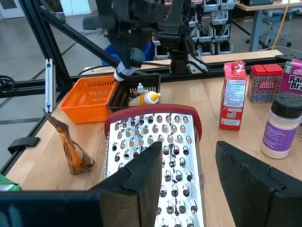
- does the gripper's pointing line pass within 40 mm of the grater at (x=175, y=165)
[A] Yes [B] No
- [B]
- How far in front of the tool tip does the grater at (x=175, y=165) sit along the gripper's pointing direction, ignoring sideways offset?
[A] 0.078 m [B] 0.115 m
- [B]
